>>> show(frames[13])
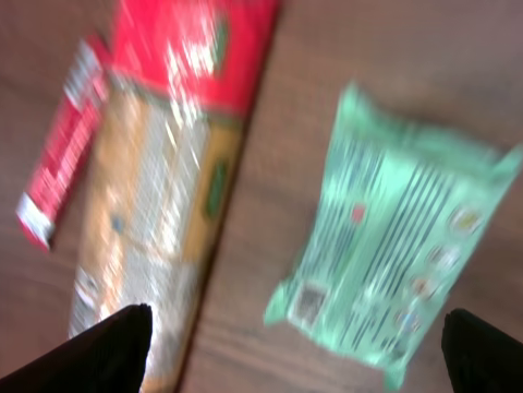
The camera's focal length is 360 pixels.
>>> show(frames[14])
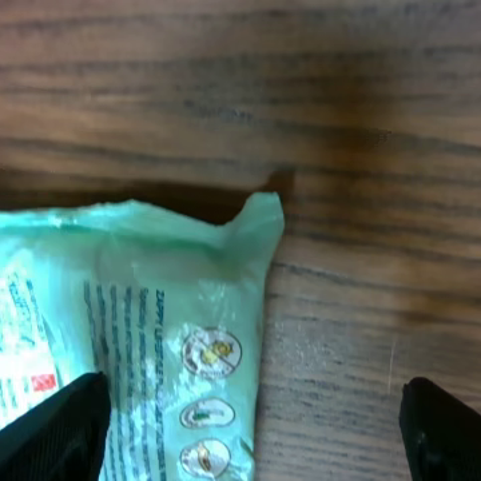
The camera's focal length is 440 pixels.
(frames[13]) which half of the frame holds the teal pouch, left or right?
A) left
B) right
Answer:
B) right
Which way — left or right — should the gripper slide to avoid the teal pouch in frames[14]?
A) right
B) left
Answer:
A) right
